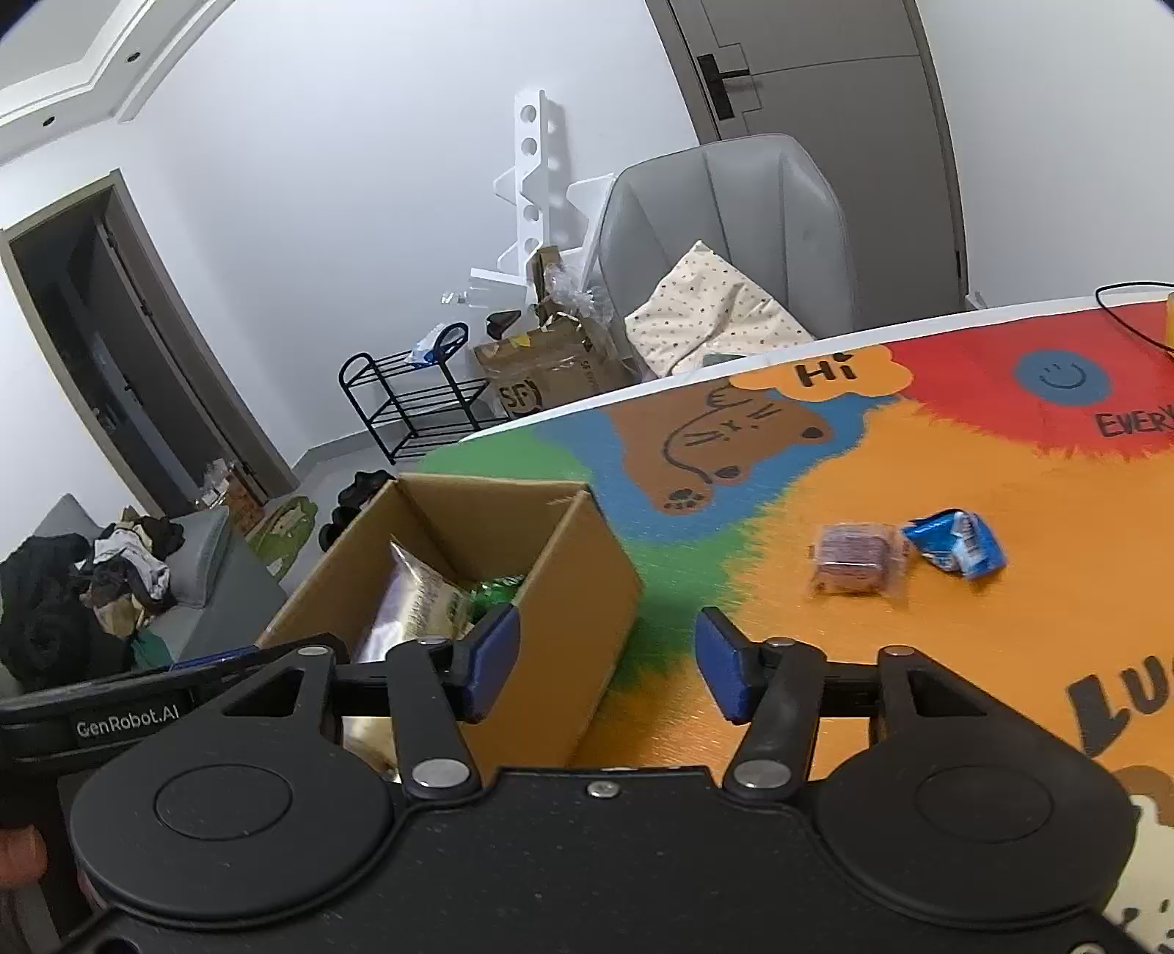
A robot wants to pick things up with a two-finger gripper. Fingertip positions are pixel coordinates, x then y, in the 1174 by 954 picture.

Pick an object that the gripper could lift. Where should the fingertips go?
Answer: [[914, 516], [924, 588]]

